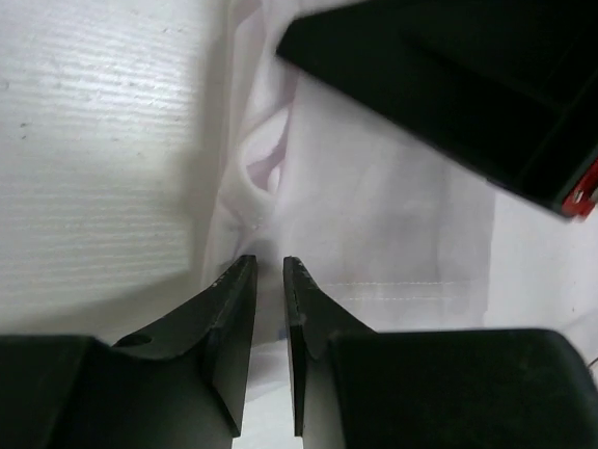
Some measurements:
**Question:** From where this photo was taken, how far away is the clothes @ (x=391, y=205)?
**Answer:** 0.229 m

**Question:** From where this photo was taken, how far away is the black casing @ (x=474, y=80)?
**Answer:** 0.120 m

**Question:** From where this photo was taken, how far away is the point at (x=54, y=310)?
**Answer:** 0.117 m

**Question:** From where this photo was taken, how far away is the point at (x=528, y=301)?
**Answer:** 0.367 m

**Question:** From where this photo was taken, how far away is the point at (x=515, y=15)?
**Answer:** 0.115 m

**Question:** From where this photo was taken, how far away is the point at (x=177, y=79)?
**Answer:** 0.134 m

